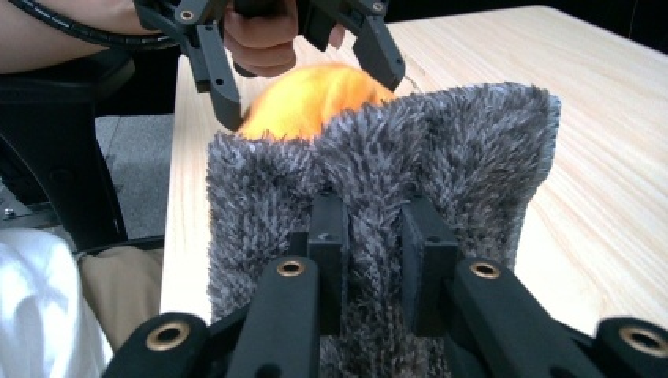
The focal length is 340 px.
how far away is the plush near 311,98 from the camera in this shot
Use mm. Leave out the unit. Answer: 122
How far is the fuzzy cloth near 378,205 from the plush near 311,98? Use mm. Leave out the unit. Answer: 55
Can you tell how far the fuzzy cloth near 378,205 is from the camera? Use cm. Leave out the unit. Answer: 8.7
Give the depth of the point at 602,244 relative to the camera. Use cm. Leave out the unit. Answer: 22.9
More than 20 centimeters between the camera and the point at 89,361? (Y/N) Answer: Y.
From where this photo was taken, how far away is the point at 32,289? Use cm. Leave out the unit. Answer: 25.5
